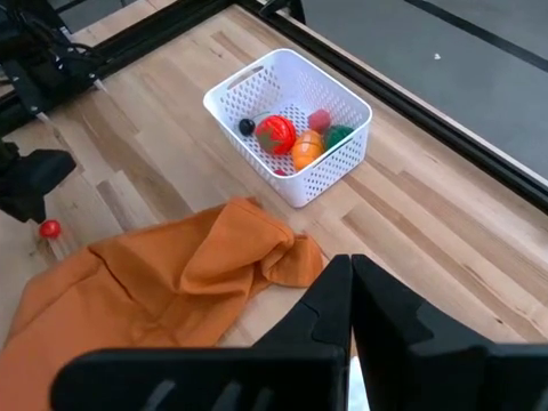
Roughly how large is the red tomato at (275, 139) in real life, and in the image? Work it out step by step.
True size ≈ 5.1 cm
Endpoints: (275, 115), (275, 154)
Apparent size = 154 − 115 = 39 px
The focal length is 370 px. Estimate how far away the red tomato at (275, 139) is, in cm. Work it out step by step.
Distance = focal length × true size ÷ apparent size = 370 × 5.1 ÷ 39 = 48.4 cm
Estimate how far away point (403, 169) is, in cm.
50.0
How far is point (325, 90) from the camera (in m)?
0.50
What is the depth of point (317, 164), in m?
0.43
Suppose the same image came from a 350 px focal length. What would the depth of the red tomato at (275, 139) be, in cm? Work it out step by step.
Distance = focal length × true size ÷ apparent size = 350 × 5.1 ÷ 39 = 45.8 cm
